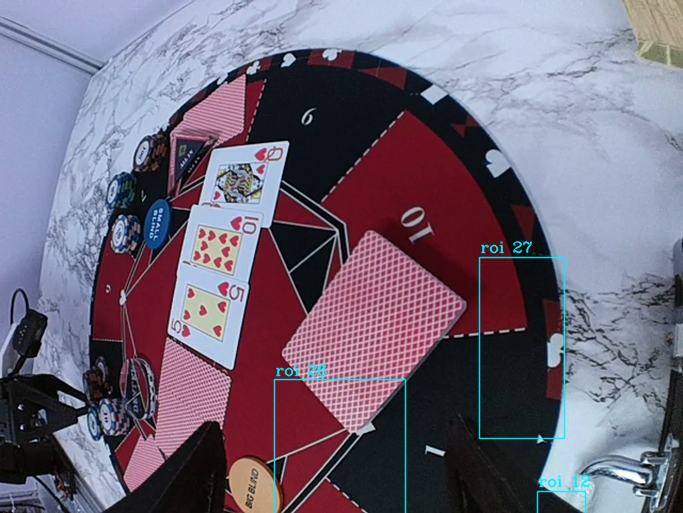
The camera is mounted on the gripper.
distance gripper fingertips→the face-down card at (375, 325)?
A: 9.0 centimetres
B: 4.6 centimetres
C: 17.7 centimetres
A
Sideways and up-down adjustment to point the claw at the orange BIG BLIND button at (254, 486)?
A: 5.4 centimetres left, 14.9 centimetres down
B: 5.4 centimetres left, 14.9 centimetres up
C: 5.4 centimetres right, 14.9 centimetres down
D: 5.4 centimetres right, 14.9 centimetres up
A
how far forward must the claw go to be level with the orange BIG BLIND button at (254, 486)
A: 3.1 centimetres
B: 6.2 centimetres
B
